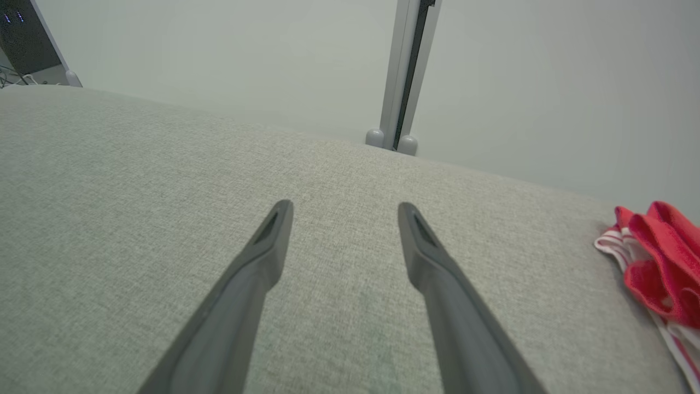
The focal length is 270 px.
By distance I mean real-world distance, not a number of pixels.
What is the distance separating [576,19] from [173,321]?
0.56 m

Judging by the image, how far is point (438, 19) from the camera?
419 mm

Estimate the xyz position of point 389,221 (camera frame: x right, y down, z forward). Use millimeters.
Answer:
(29, 20, 191)

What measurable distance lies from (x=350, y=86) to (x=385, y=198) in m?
0.39

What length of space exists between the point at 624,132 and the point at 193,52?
2.823 ft

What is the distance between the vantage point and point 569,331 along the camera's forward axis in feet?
0.45

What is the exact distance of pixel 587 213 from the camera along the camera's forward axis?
228 mm

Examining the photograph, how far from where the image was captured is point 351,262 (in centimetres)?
16.0

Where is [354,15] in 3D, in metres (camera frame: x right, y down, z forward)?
(0.009, -0.308, 0.453)

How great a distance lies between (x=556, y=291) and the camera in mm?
156

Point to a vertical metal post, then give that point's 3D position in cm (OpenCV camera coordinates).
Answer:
(404, 71), at (10.3, -22.7, 49.2)

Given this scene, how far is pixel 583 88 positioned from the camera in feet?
1.32

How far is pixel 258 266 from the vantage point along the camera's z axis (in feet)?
0.25

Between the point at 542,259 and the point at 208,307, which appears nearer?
the point at 208,307

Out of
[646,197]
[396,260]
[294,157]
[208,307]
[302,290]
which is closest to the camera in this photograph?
[208,307]

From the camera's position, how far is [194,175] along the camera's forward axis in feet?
0.70

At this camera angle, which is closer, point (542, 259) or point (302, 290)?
point (302, 290)

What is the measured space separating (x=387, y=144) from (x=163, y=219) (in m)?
0.47
